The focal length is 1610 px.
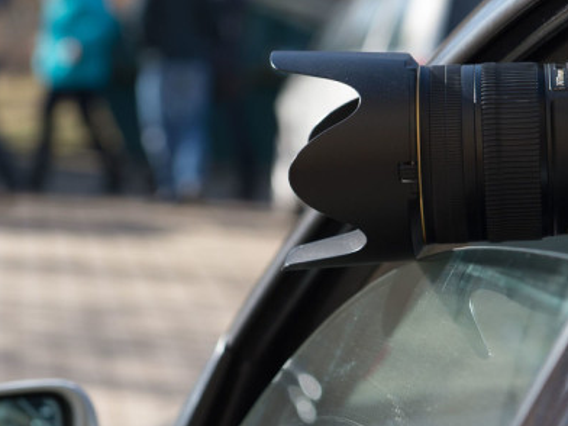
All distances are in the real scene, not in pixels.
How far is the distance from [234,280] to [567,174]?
7583 millimetres

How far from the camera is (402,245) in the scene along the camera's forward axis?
149cm

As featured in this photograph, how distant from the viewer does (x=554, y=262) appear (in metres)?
1.54

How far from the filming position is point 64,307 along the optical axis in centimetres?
803

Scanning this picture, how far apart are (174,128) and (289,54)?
10521 mm

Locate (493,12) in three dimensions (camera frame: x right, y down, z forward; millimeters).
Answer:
(209, -200, 1601)

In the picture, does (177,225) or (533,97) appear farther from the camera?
(177,225)

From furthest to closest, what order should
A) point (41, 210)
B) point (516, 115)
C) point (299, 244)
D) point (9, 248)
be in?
point (41, 210) → point (9, 248) → point (299, 244) → point (516, 115)

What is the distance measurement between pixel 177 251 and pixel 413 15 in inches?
86.3

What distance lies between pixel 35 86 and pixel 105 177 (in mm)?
5647

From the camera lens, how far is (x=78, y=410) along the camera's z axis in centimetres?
193

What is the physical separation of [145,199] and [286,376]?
35.2 feet

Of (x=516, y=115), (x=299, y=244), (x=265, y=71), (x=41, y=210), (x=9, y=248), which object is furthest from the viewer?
(x=265, y=71)

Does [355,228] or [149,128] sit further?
[149,128]

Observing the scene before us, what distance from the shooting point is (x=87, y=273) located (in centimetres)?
904

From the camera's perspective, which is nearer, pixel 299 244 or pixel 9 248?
pixel 299 244

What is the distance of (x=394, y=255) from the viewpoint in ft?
4.94

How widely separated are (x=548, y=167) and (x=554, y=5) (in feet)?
0.62

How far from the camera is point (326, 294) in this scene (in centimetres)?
182

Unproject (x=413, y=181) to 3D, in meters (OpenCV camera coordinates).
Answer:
(0.12, -0.03, 1.45)

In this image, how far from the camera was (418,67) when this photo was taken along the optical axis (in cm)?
149

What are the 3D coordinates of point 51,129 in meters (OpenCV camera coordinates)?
(-1.72, -0.62, 12.03)

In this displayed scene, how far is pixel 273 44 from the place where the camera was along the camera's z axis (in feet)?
45.8
